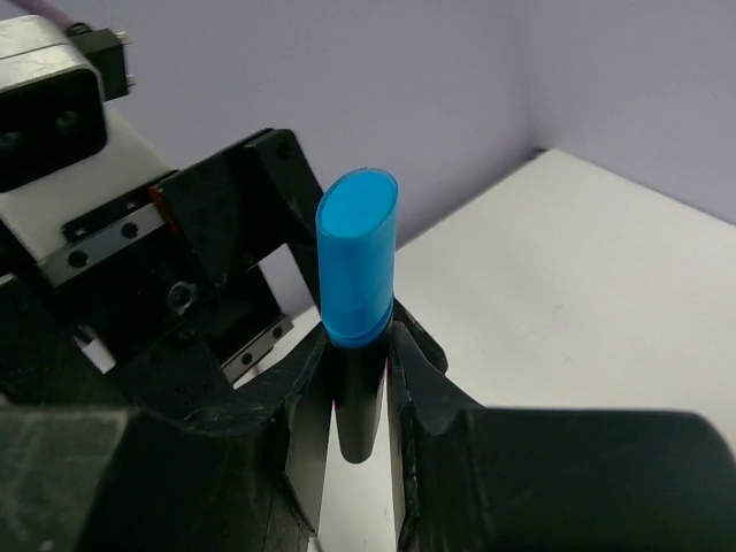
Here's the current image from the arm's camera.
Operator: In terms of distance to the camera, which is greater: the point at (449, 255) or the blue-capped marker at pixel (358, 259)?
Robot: The point at (449, 255)
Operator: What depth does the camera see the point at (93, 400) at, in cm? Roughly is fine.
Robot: Approximately 14 centimetres
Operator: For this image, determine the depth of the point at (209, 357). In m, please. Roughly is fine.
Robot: Approximately 0.19 metres
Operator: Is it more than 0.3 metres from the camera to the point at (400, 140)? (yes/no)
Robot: Yes
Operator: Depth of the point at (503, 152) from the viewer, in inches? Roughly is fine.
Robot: Approximately 36 inches
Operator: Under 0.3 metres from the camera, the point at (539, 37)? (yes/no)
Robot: No
